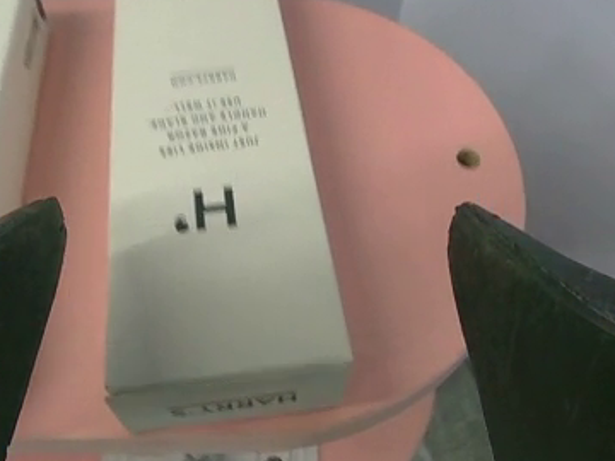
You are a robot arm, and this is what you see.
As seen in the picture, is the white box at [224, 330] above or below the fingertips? Below
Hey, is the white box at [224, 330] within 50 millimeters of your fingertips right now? Yes
